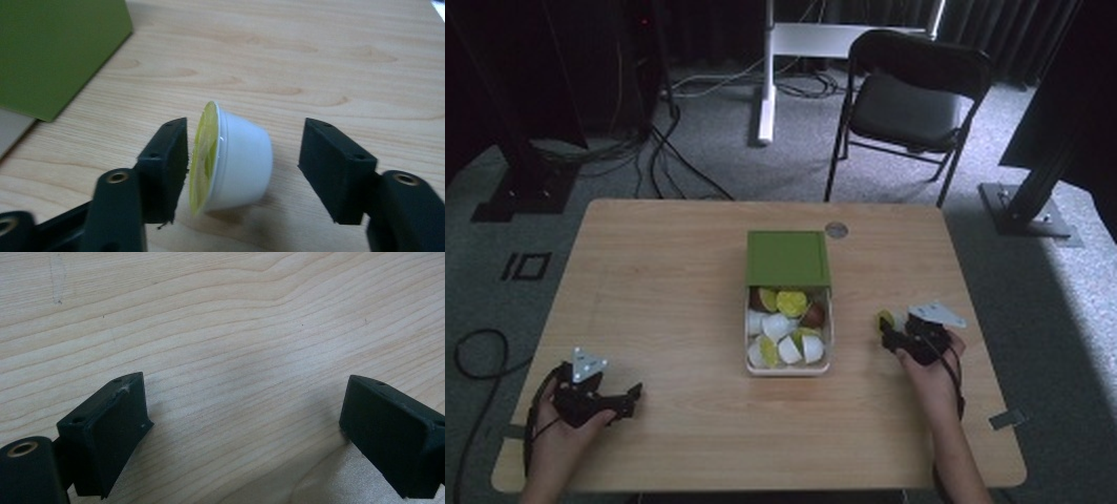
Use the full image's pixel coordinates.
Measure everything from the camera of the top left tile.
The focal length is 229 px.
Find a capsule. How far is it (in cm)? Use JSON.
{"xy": [234, 160], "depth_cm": 9.4}
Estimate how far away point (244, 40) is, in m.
0.215
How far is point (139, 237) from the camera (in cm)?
4.6
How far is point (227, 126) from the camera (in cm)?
9.7
